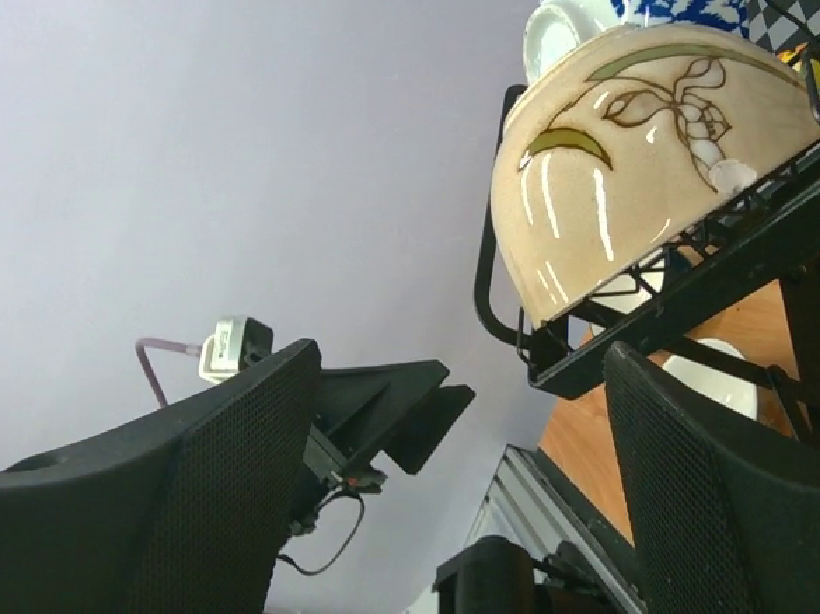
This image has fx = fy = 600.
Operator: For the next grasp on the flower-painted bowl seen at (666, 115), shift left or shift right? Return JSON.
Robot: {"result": "right"}
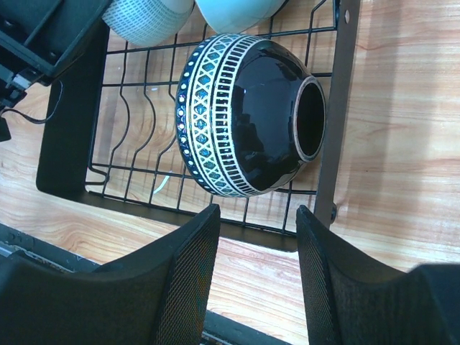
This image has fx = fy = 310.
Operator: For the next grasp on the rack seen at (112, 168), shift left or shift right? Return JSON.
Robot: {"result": "left"}
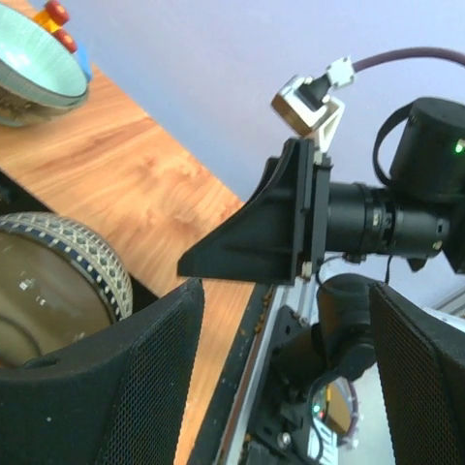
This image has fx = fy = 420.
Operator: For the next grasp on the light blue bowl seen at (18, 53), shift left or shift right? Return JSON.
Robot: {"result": "left"}
